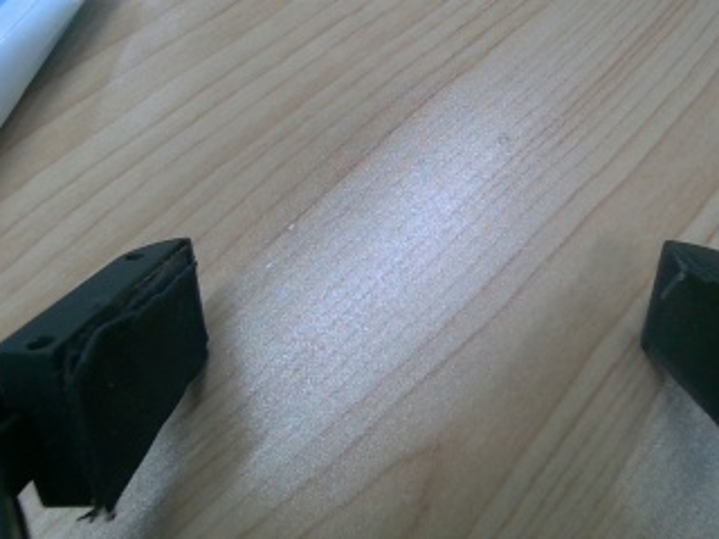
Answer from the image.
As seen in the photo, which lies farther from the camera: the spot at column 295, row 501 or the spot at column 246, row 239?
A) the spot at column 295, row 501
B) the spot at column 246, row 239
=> B
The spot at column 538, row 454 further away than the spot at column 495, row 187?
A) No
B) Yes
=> A
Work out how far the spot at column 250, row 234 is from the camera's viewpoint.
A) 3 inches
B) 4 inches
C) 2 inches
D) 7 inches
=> B
